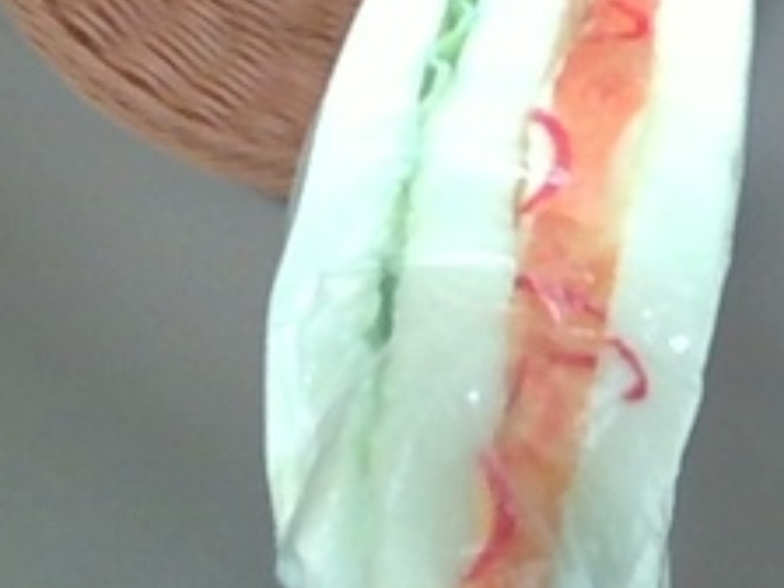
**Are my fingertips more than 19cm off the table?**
yep

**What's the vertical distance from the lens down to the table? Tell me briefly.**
The camera is 46.0cm above the table.

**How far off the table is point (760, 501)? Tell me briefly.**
Point (760, 501) is 0.0cm above the table.

